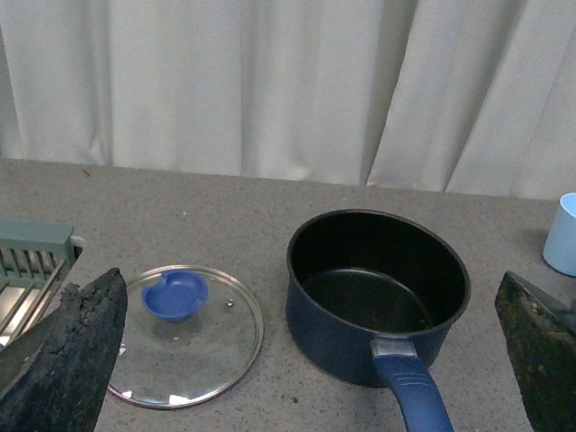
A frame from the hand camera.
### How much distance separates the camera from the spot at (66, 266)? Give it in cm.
Roughly 55.0 cm from the viewpoint.

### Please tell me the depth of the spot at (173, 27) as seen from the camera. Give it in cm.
I'd estimate 56.7 cm.

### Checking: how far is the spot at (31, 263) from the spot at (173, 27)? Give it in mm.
I get 358 mm.

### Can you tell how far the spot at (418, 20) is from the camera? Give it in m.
0.551 m.

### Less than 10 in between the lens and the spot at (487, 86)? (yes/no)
no

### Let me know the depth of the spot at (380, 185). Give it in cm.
It's about 71.0 cm away.

